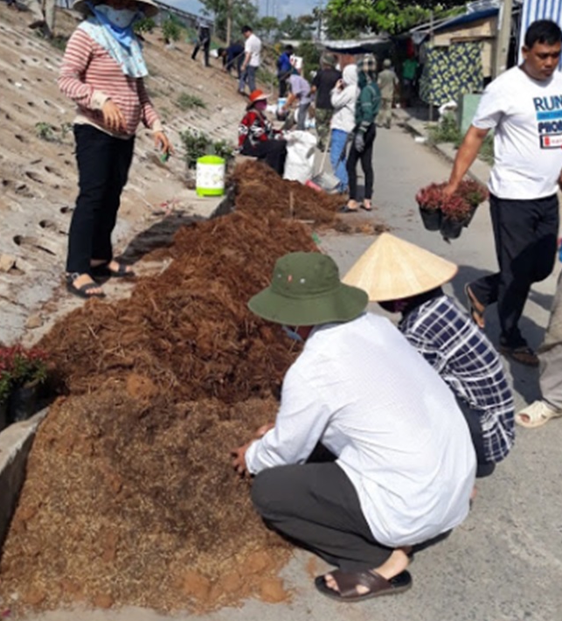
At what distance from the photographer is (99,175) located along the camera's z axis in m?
5.06

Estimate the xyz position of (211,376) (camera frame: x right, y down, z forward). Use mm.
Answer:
(-366, 349, 4278)

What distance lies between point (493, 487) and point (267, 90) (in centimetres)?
3252

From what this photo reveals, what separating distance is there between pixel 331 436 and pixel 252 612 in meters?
0.74

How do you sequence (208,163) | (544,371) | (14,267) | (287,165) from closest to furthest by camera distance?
(544,371), (14,267), (208,163), (287,165)

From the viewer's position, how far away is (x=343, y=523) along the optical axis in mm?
3192

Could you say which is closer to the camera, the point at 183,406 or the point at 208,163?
the point at 183,406

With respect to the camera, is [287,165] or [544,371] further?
[287,165]

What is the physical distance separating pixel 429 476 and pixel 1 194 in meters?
4.88

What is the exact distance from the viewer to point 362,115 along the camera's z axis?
993 centimetres

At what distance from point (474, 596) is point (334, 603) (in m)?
0.56

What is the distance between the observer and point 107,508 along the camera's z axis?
3.41 m

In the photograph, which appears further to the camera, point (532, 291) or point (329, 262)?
point (532, 291)

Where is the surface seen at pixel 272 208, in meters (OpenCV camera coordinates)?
(-0.10, -1.20, 9.48)

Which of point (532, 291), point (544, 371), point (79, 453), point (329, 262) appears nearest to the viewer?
point (329, 262)

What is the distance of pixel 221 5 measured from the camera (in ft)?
138

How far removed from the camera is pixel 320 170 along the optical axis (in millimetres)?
11532

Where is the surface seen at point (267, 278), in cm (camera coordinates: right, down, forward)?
(-10, -23, 585)

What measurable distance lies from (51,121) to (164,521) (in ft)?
23.7

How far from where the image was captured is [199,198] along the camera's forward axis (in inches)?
330

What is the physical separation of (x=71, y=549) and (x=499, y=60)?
1622 centimetres

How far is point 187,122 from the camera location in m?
15.2

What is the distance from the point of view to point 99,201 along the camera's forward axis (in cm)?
510
